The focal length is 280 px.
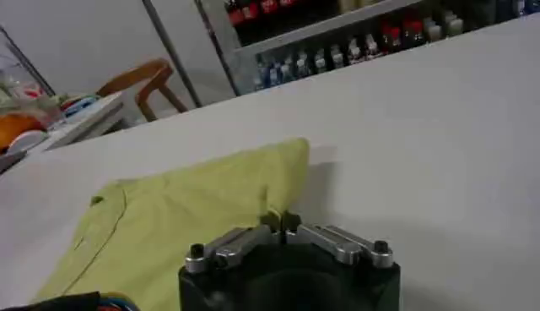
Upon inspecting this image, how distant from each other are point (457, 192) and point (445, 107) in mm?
120

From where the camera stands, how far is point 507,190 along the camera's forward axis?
187 mm

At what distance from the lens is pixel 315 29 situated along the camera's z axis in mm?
1071

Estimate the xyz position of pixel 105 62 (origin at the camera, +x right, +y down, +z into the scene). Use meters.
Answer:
(-1.224, -0.713, 2.021)

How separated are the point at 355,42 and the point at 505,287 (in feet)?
3.998

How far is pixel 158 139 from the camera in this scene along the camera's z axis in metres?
0.496

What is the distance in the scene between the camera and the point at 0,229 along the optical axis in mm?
430

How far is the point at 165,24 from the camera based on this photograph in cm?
177.2

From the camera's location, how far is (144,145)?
19.58 inches

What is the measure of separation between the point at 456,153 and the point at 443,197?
52mm

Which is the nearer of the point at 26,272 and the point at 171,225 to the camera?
the point at 171,225

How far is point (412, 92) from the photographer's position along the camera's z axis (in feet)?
1.069

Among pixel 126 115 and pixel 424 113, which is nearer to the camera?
pixel 424 113

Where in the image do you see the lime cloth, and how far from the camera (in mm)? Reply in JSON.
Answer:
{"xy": [194, 220], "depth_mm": 270}

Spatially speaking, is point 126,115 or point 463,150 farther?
point 126,115

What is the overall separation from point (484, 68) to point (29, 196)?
0.731m

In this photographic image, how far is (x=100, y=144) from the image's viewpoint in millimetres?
602

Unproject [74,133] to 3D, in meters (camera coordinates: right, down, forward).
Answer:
(-0.599, -0.081, 0.834)
